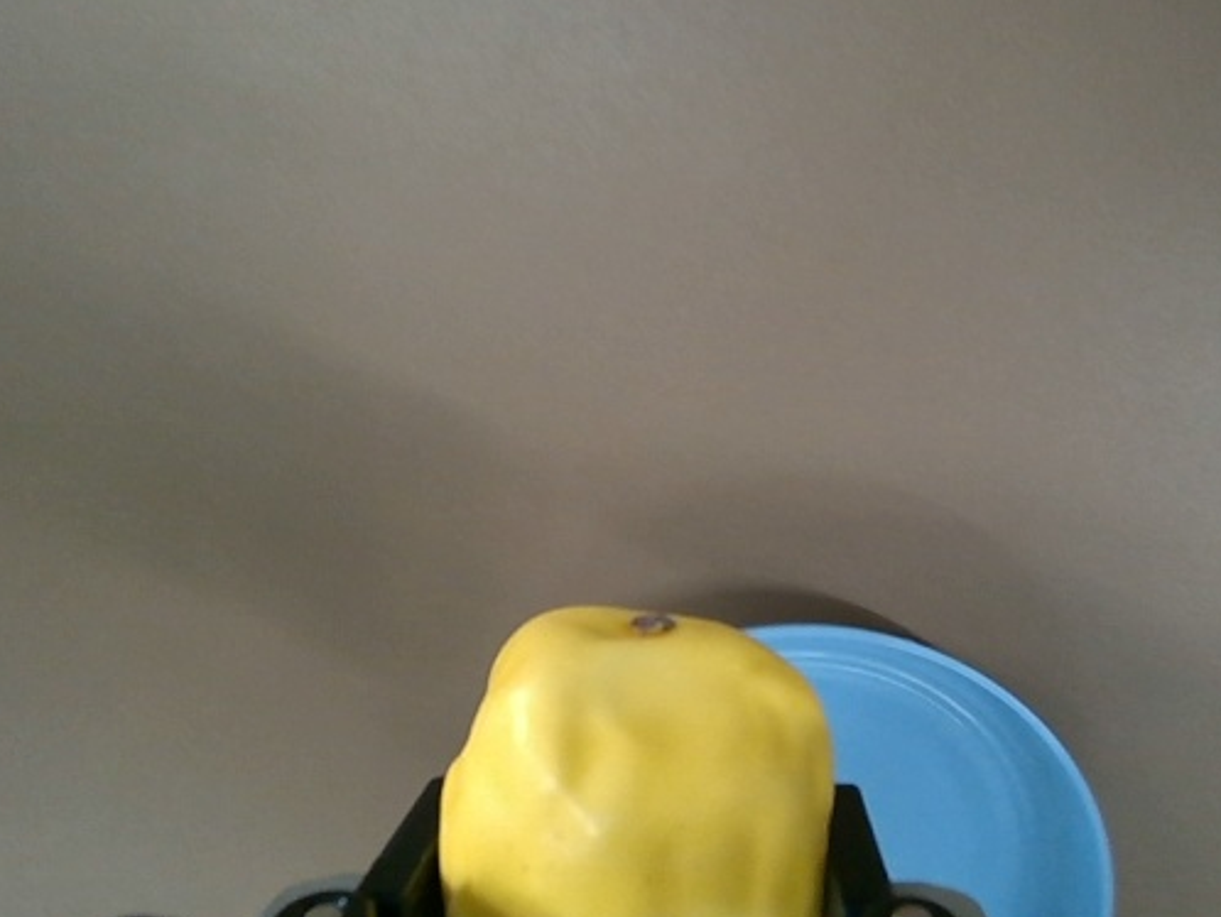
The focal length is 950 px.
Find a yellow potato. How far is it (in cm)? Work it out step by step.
Location: (633, 852)
Opposite edges: (440, 837), (827, 837)
Size in pixels = 827 - 440 = 387 px
Physical size ≈ 5.5 cm
Distance = focal length · physical size / size in pixels = 950 · 5.5 / 387 = 13.5 cm
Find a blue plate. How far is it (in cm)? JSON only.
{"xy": [979, 778], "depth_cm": 30.9}
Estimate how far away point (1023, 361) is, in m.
0.287
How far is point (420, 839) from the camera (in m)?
0.135
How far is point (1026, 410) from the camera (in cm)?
29.0
